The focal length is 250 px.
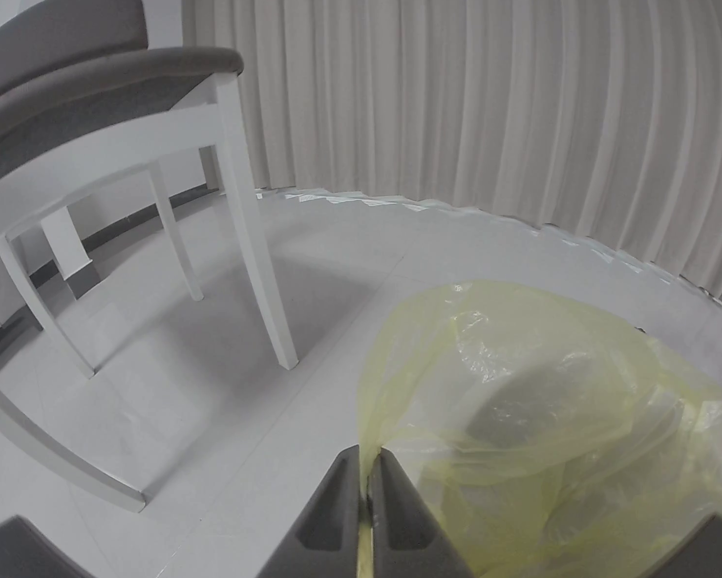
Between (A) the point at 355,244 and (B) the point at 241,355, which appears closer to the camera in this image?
(B) the point at 241,355

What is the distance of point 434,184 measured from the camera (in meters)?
1.186

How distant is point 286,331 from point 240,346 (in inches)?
6.20

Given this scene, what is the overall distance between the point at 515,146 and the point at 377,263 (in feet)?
2.725

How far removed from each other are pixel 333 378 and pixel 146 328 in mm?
513

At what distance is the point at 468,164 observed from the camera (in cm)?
104.0

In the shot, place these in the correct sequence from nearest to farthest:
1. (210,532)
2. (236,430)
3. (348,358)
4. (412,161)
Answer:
(210,532) → (236,430) → (348,358) → (412,161)

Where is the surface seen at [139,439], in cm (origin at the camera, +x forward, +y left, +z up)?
(28.5, 37.0, -23.8)

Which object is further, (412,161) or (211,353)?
(412,161)

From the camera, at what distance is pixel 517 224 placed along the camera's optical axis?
41.62 inches

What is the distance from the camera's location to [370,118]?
110.6 cm

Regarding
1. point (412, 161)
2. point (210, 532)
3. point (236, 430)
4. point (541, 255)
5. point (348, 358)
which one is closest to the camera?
point (210, 532)

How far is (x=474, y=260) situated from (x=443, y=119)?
72.1 centimetres

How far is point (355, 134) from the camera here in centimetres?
122.2

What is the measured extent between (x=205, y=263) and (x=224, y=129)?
27.12 inches

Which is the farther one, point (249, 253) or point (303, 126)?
point (303, 126)

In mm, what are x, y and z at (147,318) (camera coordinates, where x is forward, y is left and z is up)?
(545, 568, -63)

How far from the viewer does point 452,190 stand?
3.705 feet

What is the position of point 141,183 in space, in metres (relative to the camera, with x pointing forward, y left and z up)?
(1.339, 1.489, 0.771)

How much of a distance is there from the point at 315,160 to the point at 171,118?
133.4cm

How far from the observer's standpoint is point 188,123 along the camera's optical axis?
18.4 cm

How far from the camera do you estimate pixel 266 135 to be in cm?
136.1

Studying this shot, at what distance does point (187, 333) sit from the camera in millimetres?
498
